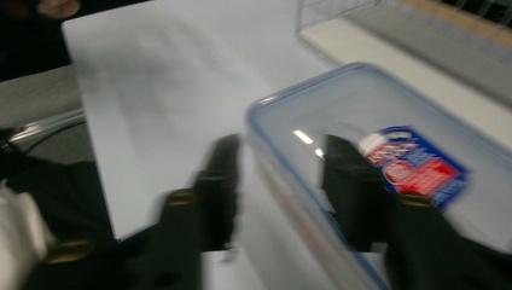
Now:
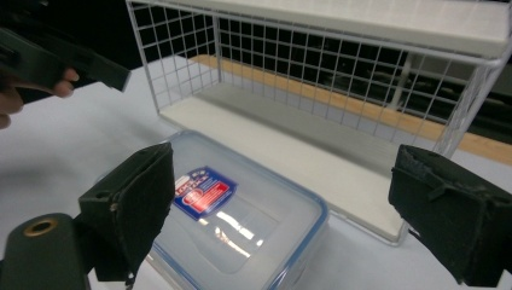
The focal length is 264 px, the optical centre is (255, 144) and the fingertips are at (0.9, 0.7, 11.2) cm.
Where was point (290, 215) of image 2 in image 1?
out of view
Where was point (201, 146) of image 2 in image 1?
[390, 92]
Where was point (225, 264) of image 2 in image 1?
out of view
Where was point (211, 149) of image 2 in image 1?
[408, 100]
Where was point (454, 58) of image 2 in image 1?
out of view
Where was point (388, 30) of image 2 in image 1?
out of view
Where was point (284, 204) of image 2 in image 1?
out of view
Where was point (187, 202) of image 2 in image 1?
[392, 179]
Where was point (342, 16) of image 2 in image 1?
out of view
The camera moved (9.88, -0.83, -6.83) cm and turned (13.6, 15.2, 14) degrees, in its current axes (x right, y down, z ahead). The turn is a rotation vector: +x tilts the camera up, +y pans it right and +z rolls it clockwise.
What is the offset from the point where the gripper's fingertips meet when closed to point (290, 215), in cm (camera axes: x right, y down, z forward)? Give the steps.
Match in image 1: out of view, so can't triangulate
Depth by eye ≈ 21.1 cm
Right of the camera = (x - centre x) × depth / focal length = (290 - 255) × 21.1 / 264 = 2.8 cm
Down from the camera = (y - centre y) × depth / focal length = (215 - 144) × 21.1 / 264 = 5.7 cm
Offset = (right, down, depth) - fingertips = (2.8, 5.7, 21.1) - (0.9, 0.7, 11.2) = (1.9, 5.0, 9.9) cm
Between the fingers? no
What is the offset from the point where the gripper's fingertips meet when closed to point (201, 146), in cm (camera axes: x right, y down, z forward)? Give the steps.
Match in image 1: (390, 92)
Lens distortion: small
Without the rotation = (390, 92) rotated by (-13.6, -15.2, -14) degrees = (301, 137)
Parallax in x = 301 - 201 = 100 px
Pixels from centre = 301 - 255 = 46 px
Depth = (focal length × move right - pixels from centre × move ahead) / parallax = (264 × 9.88 - 46 × (-6.83)) / 100 = (2608.32 - (-314.18)) / 100 = 2922.5 / 100 = 29.2 cm
Right of the camera = (x - centre x) × depth / focal length = (201 - 255) × 29.2 / 264 = -6.0 cm
Down from the camera = (y - centre y) × depth / focal length = (146 - 144) × 29.2 / 264 = 0.2 cm
Offset = (right, down, depth) - fingertips = (-6.0, 0.2, 29.2) - (0.9, 0.7, 11.2) = (-6.9, -0.5, 18.0) cm
Between the fingers? no
